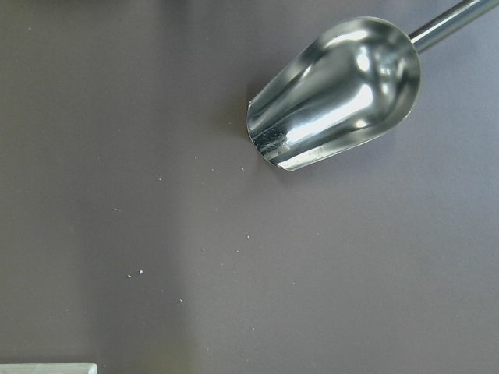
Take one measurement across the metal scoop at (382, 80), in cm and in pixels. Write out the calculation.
Real size ≈ 9.5 cm
Edge pixels: (335, 25), (409, 112)
Size in the image = √((409 − 335)² + (112 − 25)²) = 114 px
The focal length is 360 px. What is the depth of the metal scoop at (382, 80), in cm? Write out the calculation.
Distance from the camera = focal length × real size / size in the image = 360 × 9.5 / 114 = 30.0 cm
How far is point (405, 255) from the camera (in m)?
0.345
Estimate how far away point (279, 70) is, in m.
0.329
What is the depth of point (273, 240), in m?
0.336
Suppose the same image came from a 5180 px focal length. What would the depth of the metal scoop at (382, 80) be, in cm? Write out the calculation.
Distance from the camera = focal length × real size / size in the image = 5180 × 9.5 / 114 = 431.7 cm
